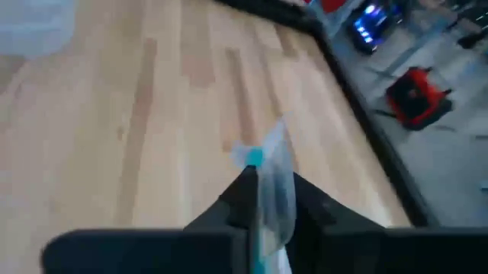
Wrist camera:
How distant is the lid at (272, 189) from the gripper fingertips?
2.3 cm
